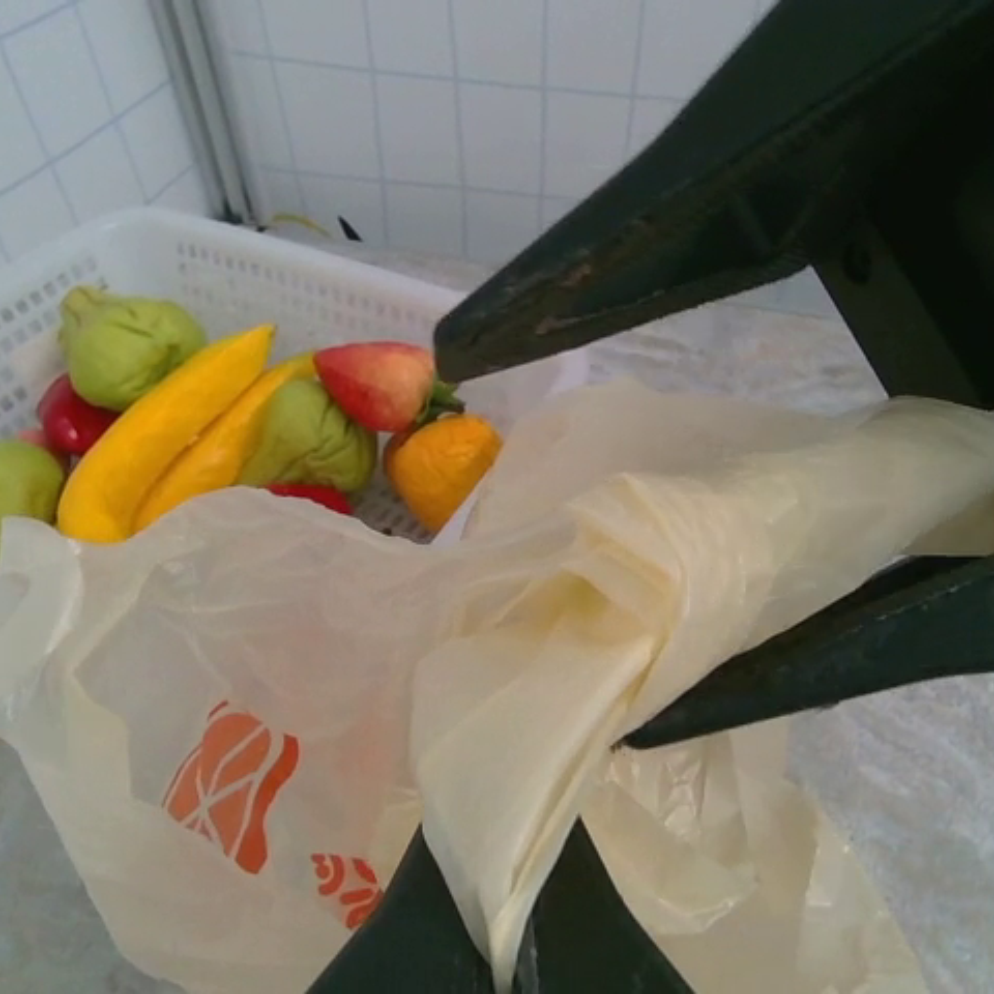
Operator question: how far should I jog the arm left/right and up/down to center on the bunched handle seen at (x=512, y=705), in centimeters? Tell me briefly.
About 0.1cm to the right and 1.4cm up.
What depth would a depth sensor at the camera report for the bunched handle seen at (x=512, y=705), in centimeters? Answer in a sentence.
Its depth is about 8.7cm.
